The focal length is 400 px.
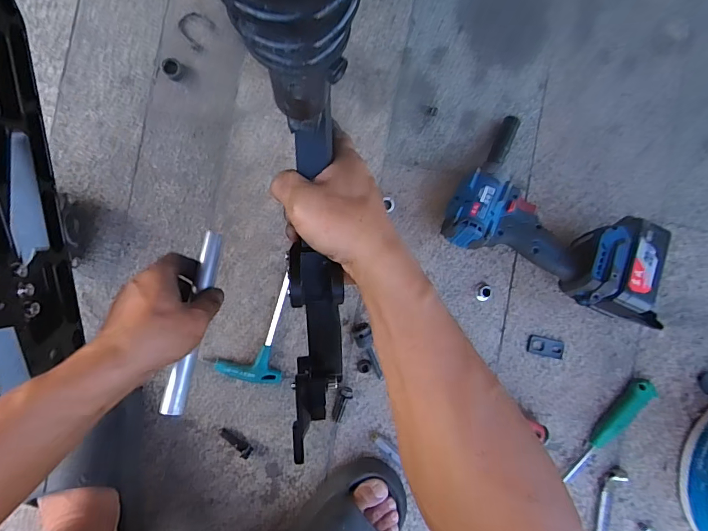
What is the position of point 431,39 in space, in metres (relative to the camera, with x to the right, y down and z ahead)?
(0.103, -0.300, 0.526)

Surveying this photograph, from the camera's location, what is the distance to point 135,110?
485mm

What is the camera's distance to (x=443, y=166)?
0.528 m

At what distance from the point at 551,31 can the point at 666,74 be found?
0.592 feet

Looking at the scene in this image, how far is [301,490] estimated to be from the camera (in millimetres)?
505

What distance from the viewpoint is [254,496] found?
1.642ft

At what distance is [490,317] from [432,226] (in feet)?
0.478

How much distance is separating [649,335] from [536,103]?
1.192 ft

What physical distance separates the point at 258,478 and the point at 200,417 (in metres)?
0.108

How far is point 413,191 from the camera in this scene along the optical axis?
52.5 centimetres

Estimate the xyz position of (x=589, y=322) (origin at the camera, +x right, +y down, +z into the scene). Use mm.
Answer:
(327, 79, 549)

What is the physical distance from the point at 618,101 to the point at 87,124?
69.8cm

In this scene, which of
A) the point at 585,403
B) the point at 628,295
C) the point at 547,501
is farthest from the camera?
the point at 585,403

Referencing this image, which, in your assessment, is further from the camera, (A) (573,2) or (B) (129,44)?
(A) (573,2)

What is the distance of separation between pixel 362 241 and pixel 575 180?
43.3cm

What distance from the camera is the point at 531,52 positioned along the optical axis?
0.537 metres

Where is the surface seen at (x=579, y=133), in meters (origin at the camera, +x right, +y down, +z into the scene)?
(0.311, -0.181, 0.546)

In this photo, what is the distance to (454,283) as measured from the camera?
20.85 inches

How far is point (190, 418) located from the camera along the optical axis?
19.40 inches

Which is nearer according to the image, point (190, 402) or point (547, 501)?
point (547, 501)

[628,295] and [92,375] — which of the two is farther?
[628,295]

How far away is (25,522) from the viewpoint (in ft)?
1.562

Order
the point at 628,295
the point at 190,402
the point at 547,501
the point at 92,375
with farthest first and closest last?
1. the point at 190,402
2. the point at 628,295
3. the point at 92,375
4. the point at 547,501
